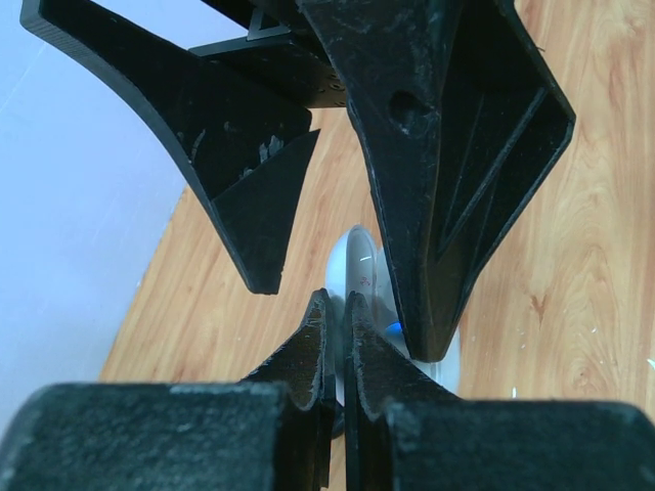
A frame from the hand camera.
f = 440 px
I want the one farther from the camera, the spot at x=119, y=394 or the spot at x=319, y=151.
the spot at x=319, y=151

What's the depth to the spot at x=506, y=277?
approx. 0.385 meters

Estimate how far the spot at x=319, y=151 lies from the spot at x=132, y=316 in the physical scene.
approx. 0.328 meters

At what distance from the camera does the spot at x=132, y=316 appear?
approx. 0.593 meters

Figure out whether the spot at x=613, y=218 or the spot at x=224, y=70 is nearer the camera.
the spot at x=224, y=70

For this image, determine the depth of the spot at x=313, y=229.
approx. 0.514 meters

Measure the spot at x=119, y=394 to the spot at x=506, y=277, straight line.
approx. 0.392 meters

